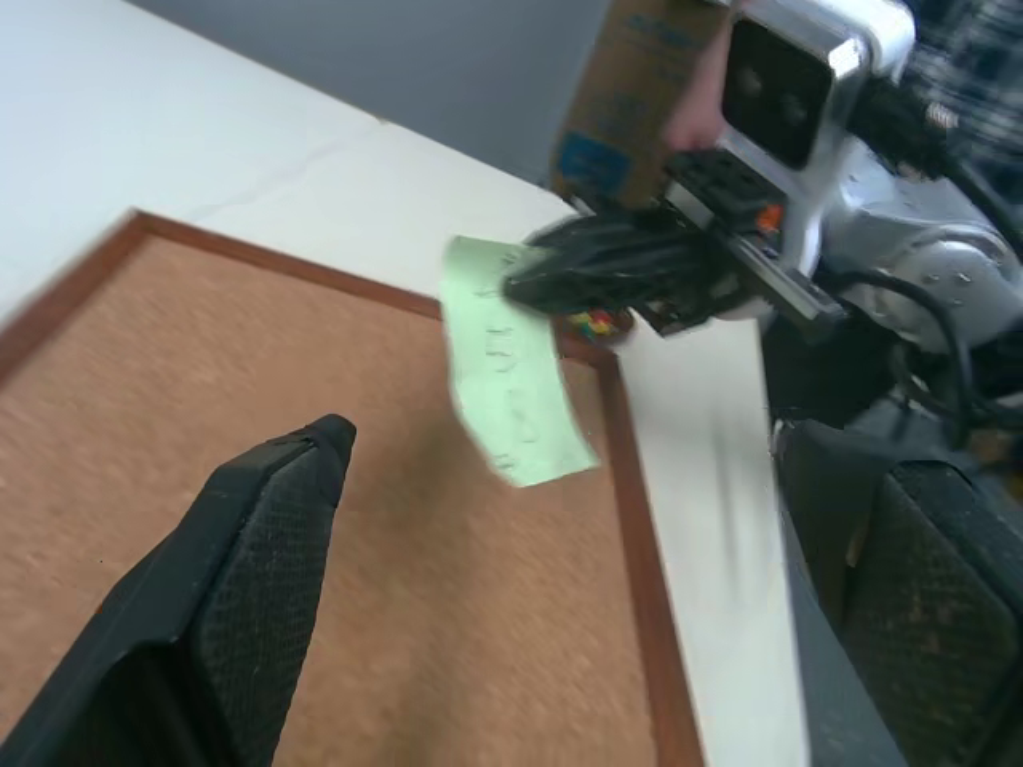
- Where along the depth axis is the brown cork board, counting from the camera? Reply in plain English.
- I'd say 22.7 centimetres.
